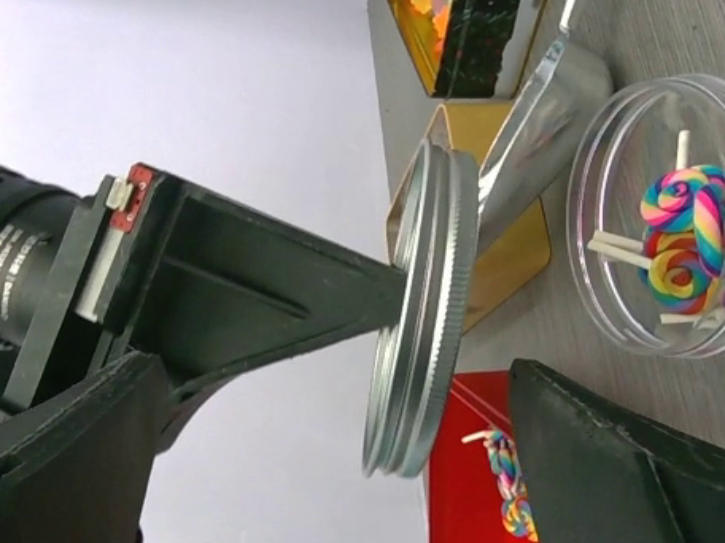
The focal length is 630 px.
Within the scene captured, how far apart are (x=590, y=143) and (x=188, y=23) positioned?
2.285 ft

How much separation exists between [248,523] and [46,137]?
19.09 inches

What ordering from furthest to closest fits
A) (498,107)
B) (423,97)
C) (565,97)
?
(423,97) → (498,107) → (565,97)

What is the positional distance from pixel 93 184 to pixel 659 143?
60.9cm

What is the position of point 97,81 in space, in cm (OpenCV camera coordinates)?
(-31.5, -22.6, 74.1)

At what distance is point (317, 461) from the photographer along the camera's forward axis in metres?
0.645

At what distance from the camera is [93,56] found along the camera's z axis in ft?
2.460

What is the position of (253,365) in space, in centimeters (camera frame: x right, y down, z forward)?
(-3.4, 3.0, 19.6)

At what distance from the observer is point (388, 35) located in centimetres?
72.6

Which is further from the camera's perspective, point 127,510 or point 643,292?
point 643,292

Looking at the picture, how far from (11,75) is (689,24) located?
730mm

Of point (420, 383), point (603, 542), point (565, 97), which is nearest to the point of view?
point (603, 542)

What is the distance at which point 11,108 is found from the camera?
712 mm

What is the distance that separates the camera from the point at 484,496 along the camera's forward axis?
0.434 m

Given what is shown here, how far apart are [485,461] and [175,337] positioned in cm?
29.4

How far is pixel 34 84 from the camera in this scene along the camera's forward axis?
72.6cm

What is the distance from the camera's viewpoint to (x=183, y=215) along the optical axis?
19.3 cm

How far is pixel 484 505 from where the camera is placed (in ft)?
1.428

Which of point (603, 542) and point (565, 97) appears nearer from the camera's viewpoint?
point (603, 542)

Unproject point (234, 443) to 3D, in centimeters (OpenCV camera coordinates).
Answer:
(-13.2, 17.9, 63.8)

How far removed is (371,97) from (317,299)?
64.0 centimetres

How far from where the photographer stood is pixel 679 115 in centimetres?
22.0

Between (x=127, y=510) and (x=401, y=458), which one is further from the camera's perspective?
(x=401, y=458)
